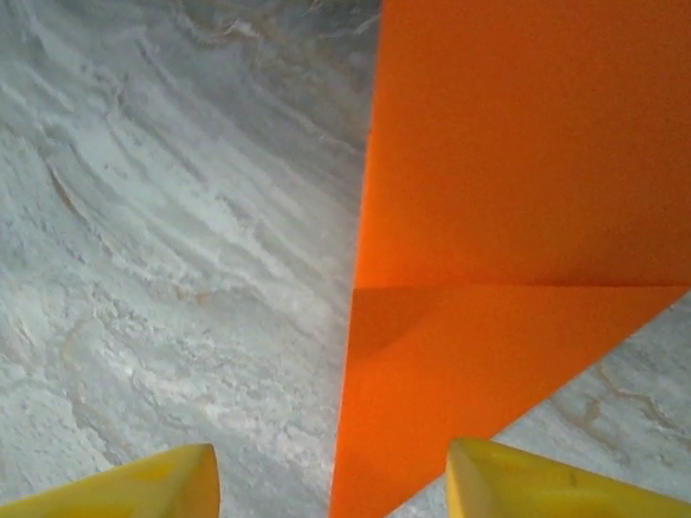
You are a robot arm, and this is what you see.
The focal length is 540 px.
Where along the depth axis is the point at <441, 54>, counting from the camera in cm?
That's 15.9 cm.

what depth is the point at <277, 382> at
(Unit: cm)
The depth is 18.0 cm.

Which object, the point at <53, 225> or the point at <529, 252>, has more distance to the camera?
The point at <53, 225> is more distant.

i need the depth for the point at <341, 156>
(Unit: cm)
Somewhere near 17.4 cm.

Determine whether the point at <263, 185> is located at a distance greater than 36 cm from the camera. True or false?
False.

